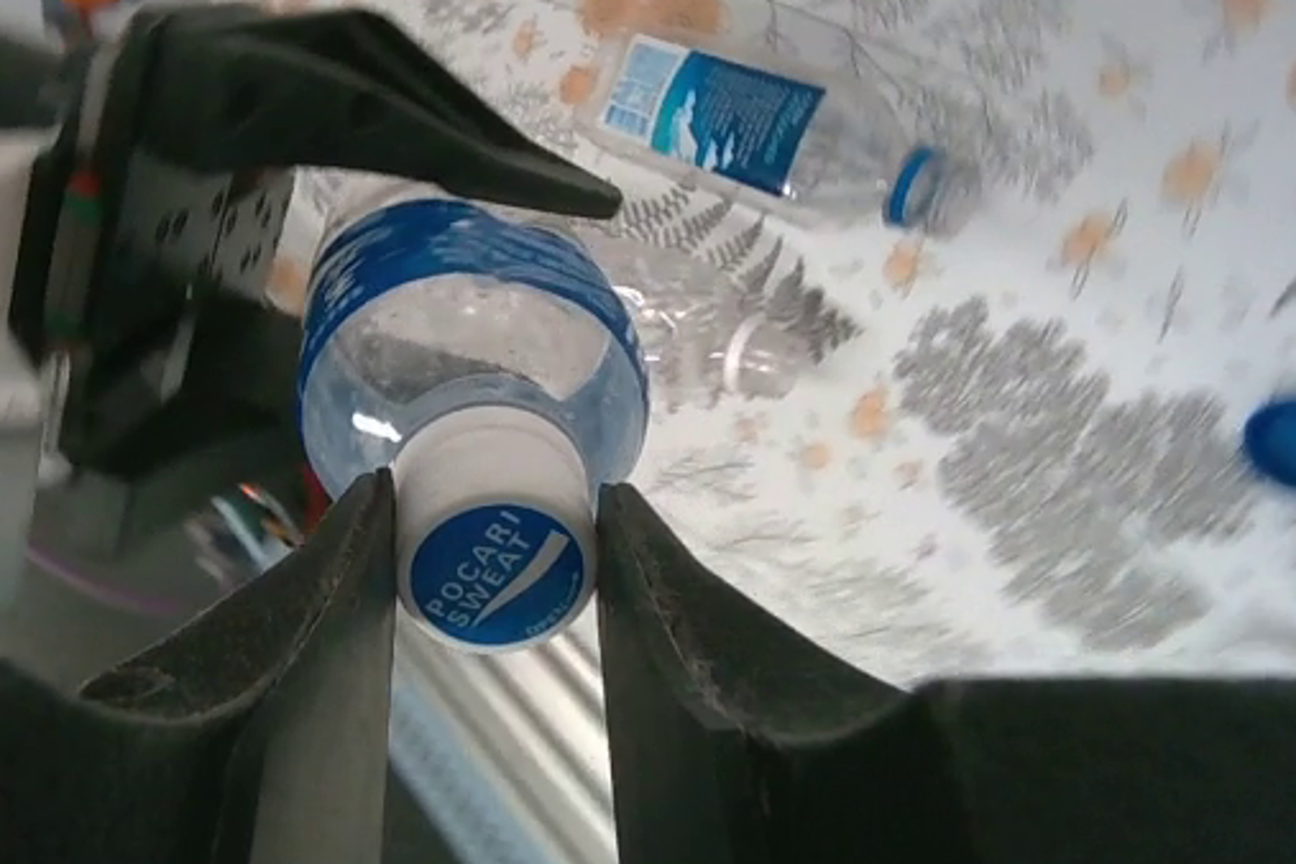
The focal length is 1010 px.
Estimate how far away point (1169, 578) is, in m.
0.32
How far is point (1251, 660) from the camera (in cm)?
30.6
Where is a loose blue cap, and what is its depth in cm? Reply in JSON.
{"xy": [1289, 443], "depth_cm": 29.9}
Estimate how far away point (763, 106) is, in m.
0.36
